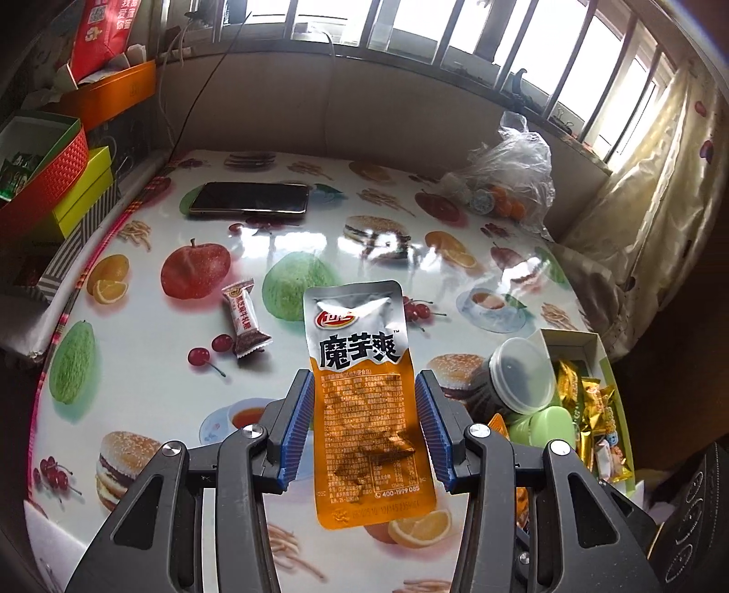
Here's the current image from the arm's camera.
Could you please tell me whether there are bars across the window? Yes, there are bars across the window.
Now determine: the surface at [466, 242] or the orange-and-silver konjac pouch located at [365, 406], which is farther from the camera? The surface at [466, 242].
Let me know the depth of the small wrapped candy located at [244, 324]. 8.7 in.
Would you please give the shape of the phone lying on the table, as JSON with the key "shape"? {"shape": "rectangular"}
Can you tell how far the surface at [307, 474] is from the camera? 7.0 in.
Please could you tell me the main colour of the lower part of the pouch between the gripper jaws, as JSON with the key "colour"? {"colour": "orange"}
